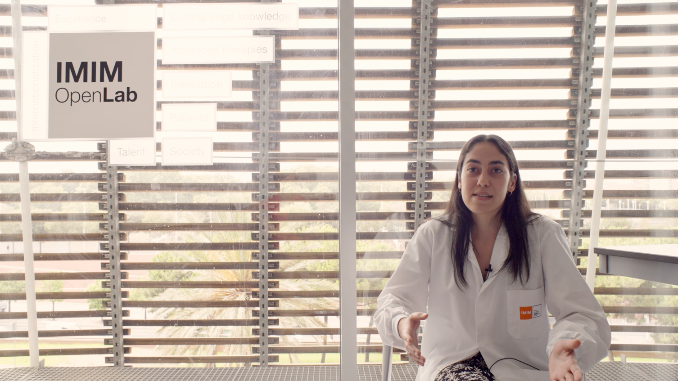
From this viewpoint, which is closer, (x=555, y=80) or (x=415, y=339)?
(x=415, y=339)

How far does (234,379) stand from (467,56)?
1833mm

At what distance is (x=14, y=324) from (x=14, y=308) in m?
0.08

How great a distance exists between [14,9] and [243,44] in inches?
42.1

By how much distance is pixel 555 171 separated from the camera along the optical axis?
69.9 inches

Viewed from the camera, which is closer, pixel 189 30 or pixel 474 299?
pixel 474 299

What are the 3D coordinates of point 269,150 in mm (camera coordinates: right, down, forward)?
(-323, -187, 1851)

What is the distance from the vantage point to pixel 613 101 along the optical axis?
1767mm

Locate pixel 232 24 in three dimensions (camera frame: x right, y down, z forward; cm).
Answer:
(-49, -76, 182)

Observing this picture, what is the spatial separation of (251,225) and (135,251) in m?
0.57

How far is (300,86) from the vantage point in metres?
1.83

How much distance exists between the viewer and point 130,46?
5.96ft

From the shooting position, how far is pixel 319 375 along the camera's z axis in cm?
185

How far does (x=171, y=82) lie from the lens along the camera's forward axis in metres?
1.82

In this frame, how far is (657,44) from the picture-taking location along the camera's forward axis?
175 centimetres

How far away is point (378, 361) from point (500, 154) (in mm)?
1087

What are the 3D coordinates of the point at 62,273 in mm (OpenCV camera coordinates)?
(-1316, 395, 1886)

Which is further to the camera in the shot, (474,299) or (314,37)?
(314,37)

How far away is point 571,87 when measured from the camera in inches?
69.7

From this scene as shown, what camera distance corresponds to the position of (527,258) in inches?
49.6

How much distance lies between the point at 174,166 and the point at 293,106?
0.62 metres
